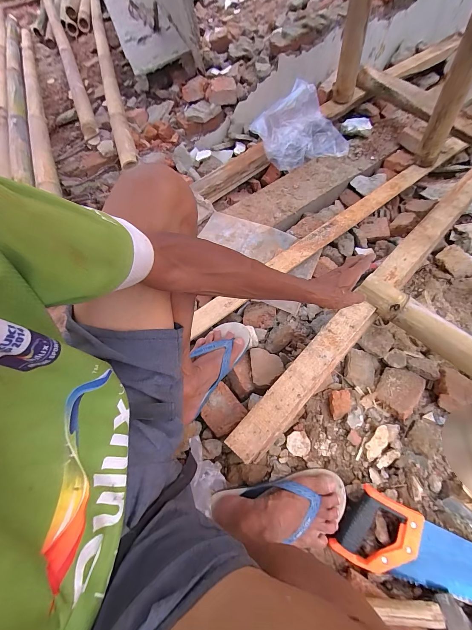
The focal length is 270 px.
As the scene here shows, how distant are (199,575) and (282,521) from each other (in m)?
0.230

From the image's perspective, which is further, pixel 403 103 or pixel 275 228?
pixel 403 103

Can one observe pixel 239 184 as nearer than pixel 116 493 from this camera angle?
No

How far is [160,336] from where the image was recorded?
1.316 ft

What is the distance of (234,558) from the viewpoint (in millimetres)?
261

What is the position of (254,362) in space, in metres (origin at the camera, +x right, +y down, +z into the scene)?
(0.045, 0.110, 0.639)

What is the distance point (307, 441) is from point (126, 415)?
39.9 centimetres

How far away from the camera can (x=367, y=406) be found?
0.604 meters

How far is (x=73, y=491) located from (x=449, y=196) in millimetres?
998

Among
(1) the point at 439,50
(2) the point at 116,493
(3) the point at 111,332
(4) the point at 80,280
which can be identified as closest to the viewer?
(4) the point at 80,280

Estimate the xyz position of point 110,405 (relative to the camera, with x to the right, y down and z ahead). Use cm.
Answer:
(-13.4, 9.7, 30.1)

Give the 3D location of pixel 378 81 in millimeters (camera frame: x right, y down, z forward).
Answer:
(546, -892, 982)

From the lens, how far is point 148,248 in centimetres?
28.6

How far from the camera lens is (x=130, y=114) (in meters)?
1.109

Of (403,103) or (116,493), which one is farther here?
(403,103)

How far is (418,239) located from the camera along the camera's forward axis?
0.660 meters

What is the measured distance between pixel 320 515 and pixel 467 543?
0.788ft

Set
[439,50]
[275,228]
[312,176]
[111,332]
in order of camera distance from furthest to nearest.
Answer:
1. [439,50]
2. [312,176]
3. [275,228]
4. [111,332]

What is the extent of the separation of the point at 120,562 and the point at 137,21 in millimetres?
2114

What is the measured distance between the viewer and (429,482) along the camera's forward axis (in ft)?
1.693

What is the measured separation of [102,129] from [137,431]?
122.7cm

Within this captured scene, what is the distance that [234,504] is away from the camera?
0.497 meters

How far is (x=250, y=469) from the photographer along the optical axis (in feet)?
1.796
